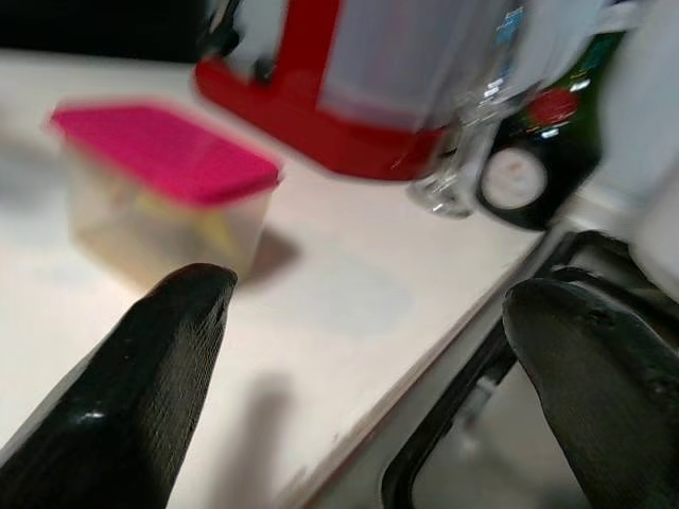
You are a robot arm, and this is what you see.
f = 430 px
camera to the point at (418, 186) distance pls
43.2 centimetres
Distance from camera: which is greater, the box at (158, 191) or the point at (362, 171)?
the point at (362, 171)
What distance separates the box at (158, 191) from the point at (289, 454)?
11.3 centimetres
